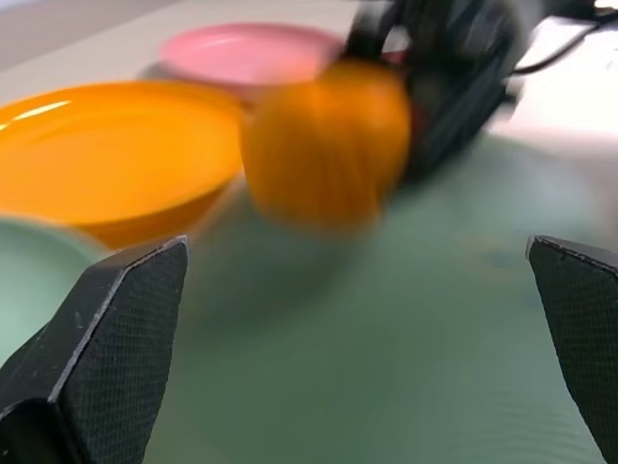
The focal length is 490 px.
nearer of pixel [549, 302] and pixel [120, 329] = pixel [120, 329]
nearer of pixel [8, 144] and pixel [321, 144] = pixel [321, 144]
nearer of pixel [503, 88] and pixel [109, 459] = pixel [109, 459]
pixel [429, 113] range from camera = 0.184 m
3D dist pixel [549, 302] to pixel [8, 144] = 0.347 m
